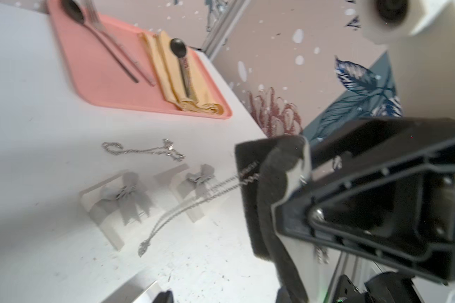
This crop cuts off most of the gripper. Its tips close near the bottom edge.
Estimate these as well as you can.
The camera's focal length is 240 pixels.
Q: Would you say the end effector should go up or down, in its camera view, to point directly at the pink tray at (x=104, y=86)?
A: up
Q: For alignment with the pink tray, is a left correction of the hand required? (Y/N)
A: Y
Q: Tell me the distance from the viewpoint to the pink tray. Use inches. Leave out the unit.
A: 16.7
